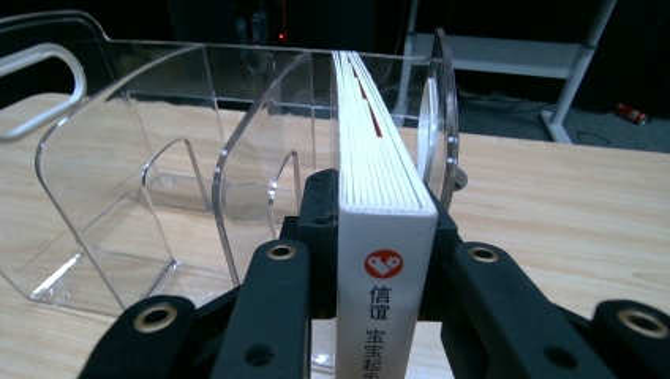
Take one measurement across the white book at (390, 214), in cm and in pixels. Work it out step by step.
Physical size: about 1.9 cm
Opposite edges: (339, 214), (437, 214)
Size in pixels = 437 - 339 = 98 px
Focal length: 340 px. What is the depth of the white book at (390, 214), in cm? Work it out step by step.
Depth = focal length * physical size / size in pixels = 340 * 1.9 / 98 = 6.6 cm
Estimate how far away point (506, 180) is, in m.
0.316
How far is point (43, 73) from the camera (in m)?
0.212
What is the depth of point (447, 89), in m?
0.125
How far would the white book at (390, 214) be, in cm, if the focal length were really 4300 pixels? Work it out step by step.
Depth = focal length * physical size / size in pixels = 4300 * 1.9 / 98 = 83.4 cm
